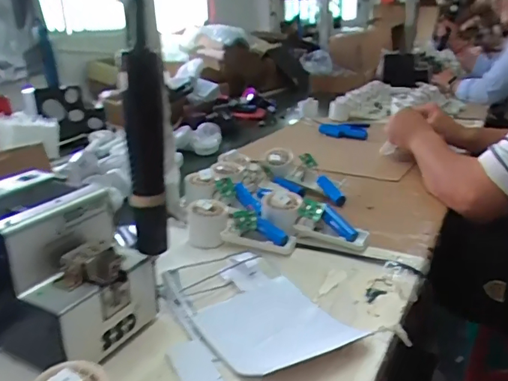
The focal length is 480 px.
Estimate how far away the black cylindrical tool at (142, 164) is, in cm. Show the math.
Edge pixels: (139, 50), (153, 255)
Actual size across the line of sight ≈ 19.8 cm
Size in pixels = sqrt((153 - 139)^2 + (255 - 50)^2) = 205 px
Depth = focal length * actual size / size in pixels = 480 * 19.8 / 205 = 46.4 cm
